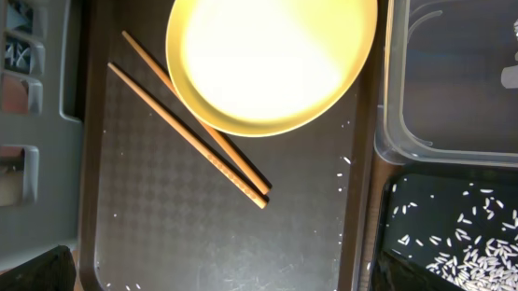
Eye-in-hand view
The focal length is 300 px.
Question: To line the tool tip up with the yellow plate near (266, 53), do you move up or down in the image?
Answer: Up

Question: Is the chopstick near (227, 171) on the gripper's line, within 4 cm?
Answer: No

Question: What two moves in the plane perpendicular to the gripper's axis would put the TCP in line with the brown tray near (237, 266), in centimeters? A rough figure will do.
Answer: 2 cm right; 14 cm down

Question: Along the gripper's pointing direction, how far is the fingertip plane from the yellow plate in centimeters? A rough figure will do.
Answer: About 22 cm

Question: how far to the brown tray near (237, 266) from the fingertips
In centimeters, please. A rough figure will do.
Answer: About 21 cm

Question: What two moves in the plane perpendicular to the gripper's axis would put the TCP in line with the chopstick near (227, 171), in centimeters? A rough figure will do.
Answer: 1 cm right; 6 cm down

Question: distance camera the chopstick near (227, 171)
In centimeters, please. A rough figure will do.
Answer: About 29 cm

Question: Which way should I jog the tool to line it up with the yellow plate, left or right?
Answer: Right

